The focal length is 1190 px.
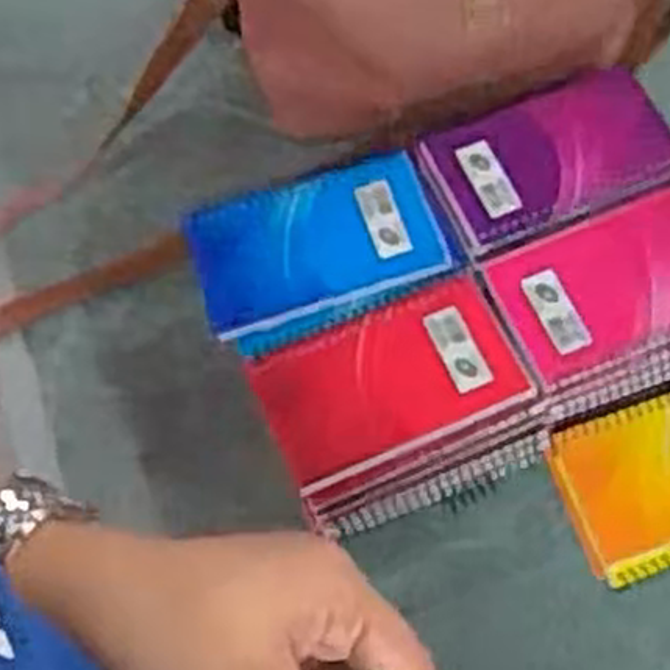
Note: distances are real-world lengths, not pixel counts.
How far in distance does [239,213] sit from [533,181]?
16.4 centimetres

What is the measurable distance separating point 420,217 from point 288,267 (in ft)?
0.255

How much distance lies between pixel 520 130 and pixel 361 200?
96mm

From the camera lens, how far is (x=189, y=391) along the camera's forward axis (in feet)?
2.394

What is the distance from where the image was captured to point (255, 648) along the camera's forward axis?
0.334 metres

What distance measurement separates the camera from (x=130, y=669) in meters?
0.334

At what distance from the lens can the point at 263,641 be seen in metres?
0.335

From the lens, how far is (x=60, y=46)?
869 mm

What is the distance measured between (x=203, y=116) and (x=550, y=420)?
0.323 m

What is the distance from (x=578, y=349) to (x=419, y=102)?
202mm

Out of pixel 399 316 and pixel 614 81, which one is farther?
pixel 614 81

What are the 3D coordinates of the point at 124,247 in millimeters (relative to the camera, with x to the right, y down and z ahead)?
(-127, -51, 778)

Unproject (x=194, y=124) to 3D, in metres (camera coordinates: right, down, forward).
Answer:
(-0.085, -0.130, 0.802)

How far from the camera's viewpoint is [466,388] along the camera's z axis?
0.614 meters

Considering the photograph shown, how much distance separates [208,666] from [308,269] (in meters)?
0.357

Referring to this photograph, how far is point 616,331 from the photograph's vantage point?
61.3 cm

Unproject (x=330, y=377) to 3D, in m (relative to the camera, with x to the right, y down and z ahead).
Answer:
(-0.002, 0.023, 0.634)

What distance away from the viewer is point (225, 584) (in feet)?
1.121

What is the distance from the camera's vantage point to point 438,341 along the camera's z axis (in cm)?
63.0
